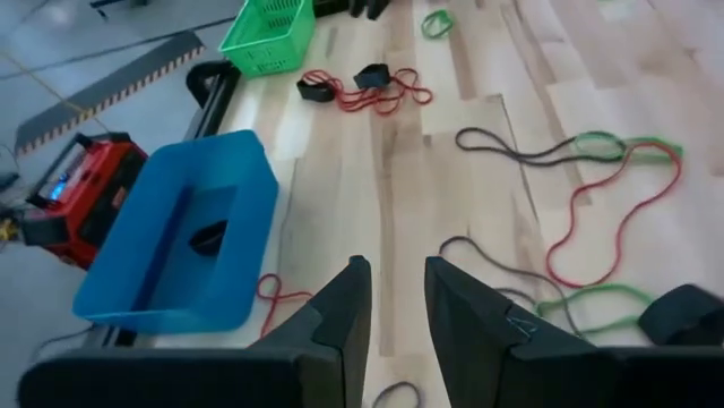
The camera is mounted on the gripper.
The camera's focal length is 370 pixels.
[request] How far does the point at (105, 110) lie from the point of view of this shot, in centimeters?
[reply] About 256.4 cm.
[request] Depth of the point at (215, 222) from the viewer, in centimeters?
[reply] The depth is 38.9 cm.
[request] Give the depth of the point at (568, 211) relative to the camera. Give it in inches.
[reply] Around 11.5 in.
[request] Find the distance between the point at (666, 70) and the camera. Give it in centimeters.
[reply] I'd say 34.9 cm.
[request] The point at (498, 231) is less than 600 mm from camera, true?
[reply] Yes.
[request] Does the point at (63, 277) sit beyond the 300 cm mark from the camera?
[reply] No.
